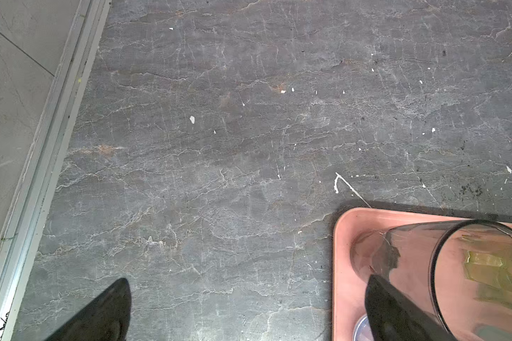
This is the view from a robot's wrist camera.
<question>distance from fingertips to the salmon-pink tray at (x=359, y=220) in inches?</question>
<answer>Roughly 9.5 in.</answer>
